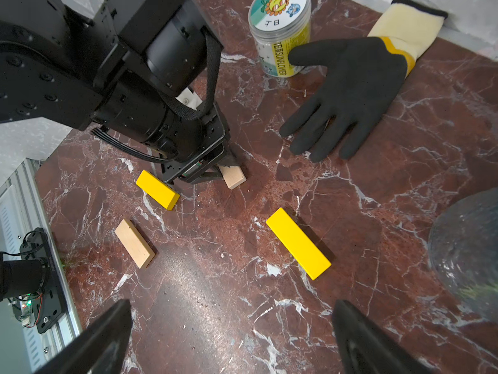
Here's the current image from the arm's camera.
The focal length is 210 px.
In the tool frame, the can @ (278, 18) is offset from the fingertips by 6.0 centimeters to the right, 15.1 centimeters up and 28.2 centimeters forward.
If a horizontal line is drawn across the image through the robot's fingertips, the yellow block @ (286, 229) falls above it.
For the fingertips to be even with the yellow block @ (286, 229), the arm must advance 16.8 centimeters.
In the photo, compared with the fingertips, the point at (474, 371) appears lower.
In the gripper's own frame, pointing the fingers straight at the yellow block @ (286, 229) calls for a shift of 7.2 centimeters to the right and 8.5 centimeters down.
